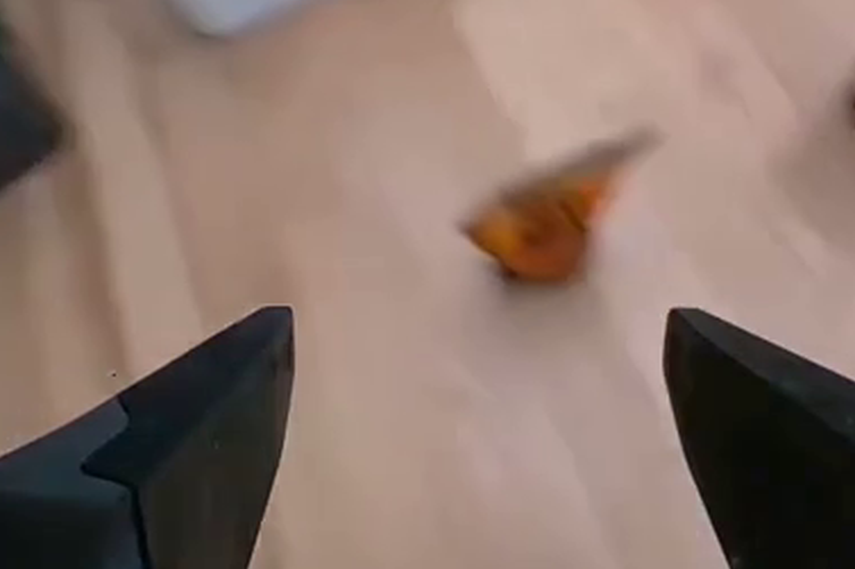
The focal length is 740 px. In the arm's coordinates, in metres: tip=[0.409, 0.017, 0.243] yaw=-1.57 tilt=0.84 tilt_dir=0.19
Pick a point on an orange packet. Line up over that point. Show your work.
Orange packet: at (529, 227)
Where the gripper would land: (551, 492)
Gap right in the picture ≈ 0.001 m
Gap up in the picture ≈ 0.103 m
Picture right, in the arm's axes = (cos(yaw), sin(yaw)) = (cos(-1.57), sin(-1.57)) = (0.001, -1.000)
Picture up, in the arm's axes = (-sin(yaw), cos(yaw)) = (1.000, 0.001)
Move = gap right × picture right + gap up × picture up = 0.001 × (0.001, -1.000) + 0.103 × (1.000, 0.001) = (0.103, -0.001) m
Goal = tip + move = (0.409, 0.017) + (0.103, -0.001) = (0.512, 0.016) m
Distance to move = √(0.103² + (-0.001)²) = 0.103 m
Lined up before moving (within 0.02 m)? 0.103 ≥ 0.02, so no
